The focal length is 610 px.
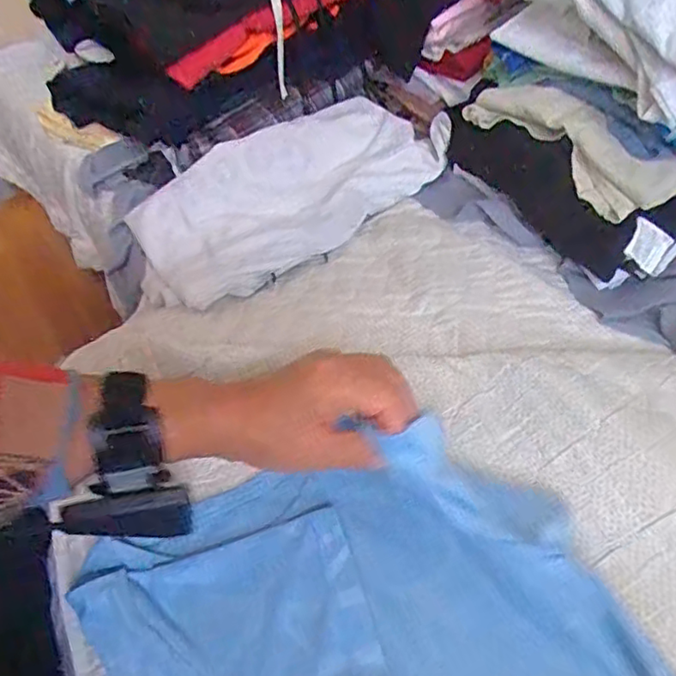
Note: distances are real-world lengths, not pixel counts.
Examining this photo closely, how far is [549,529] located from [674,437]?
4.86 inches

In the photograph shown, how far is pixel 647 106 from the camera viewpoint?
449mm

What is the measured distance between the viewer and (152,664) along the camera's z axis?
0.353m

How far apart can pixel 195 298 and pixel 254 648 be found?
0.315m

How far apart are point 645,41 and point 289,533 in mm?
426

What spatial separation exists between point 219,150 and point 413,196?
20.3 cm

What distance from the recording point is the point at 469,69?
68.6cm

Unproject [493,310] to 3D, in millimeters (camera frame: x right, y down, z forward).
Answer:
(132, -23, 516)

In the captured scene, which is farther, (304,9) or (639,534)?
(304,9)

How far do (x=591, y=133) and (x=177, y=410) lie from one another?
40.5cm

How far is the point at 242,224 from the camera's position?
2.066 feet

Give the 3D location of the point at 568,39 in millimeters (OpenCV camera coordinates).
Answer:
(194, -250, 521)

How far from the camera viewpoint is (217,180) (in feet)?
2.093

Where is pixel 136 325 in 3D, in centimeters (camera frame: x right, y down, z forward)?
(-18.6, -1.1, 57.8)

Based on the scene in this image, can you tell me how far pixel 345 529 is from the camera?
387mm

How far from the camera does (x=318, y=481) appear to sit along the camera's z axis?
42.2 centimetres

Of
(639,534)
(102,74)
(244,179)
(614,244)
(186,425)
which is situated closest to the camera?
(186,425)

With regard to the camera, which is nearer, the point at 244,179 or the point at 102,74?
the point at 244,179

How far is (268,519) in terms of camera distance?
0.411m

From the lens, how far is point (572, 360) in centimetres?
46.4

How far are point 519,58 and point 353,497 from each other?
429 millimetres

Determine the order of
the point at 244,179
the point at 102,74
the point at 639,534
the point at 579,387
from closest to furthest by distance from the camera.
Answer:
the point at 639,534, the point at 579,387, the point at 244,179, the point at 102,74

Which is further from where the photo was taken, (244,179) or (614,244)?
(244,179)
